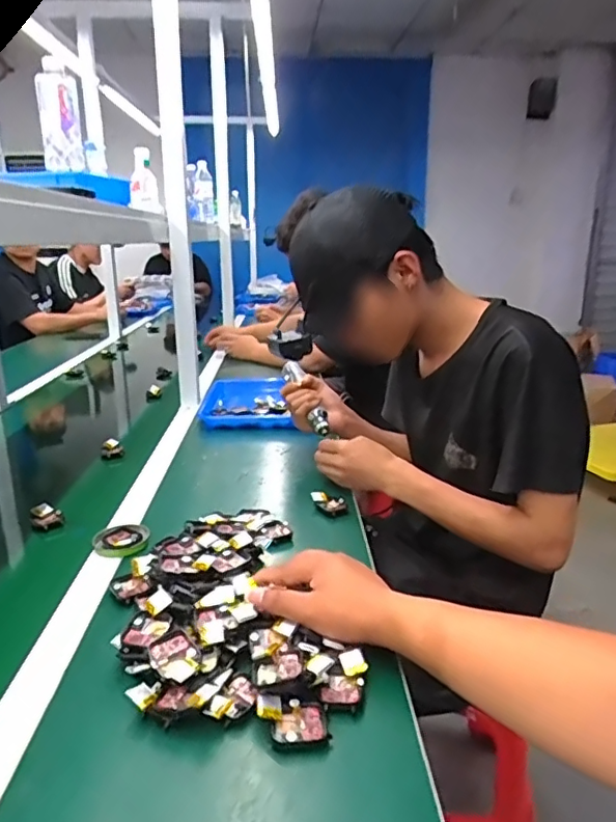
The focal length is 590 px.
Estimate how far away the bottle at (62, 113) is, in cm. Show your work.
Opposite edges: (50, 55), (66, 172)
True size ~ 19.7 cm
Size in the image = sqrt((66 - 50)**2 + (172 - 55)**2) = 118 px
Depth = focal length * true size / size in the image = 590 * 19.7 / 118 = 98.5 cm
